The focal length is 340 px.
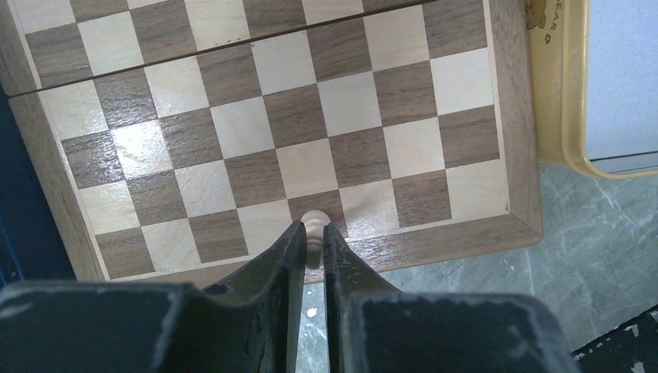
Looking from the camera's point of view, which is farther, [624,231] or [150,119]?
[624,231]

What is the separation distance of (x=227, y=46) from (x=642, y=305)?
315 mm

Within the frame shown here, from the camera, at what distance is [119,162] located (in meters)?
0.20

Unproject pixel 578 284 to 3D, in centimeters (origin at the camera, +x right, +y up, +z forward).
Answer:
(17.0, -6.5, 22.5)

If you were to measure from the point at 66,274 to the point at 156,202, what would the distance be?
0.08 m

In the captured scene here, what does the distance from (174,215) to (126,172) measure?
0.04 metres

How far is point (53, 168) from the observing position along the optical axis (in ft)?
0.65

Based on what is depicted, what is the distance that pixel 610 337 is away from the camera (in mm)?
232

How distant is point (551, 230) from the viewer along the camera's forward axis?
8.60 inches

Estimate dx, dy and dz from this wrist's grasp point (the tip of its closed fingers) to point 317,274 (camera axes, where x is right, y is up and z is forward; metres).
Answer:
(0.000, -0.034, 0.051)

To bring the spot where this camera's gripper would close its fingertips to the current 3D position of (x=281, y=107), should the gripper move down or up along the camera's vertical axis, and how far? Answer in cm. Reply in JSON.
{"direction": "up", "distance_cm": 6.2}

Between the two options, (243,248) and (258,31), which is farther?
(243,248)

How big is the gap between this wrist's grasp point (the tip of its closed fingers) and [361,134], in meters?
0.07

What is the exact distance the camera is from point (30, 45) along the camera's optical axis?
0.602 ft

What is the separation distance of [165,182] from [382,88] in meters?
0.14

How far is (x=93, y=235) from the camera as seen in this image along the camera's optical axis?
205 mm

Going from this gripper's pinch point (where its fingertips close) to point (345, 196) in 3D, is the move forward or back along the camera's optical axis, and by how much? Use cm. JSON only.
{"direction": "forward", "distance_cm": 4.5}

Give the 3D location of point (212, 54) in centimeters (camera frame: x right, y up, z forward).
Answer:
(-6.3, 7.3, 18.1)

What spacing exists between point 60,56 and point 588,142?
0.31m

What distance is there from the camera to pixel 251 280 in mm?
83

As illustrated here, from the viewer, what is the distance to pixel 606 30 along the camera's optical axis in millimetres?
190

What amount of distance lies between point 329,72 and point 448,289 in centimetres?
16.3

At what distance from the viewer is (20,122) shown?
192mm

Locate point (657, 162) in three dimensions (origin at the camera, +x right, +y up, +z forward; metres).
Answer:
(0.203, 0.016, 0.204)

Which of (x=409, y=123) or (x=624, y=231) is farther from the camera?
(x=624, y=231)
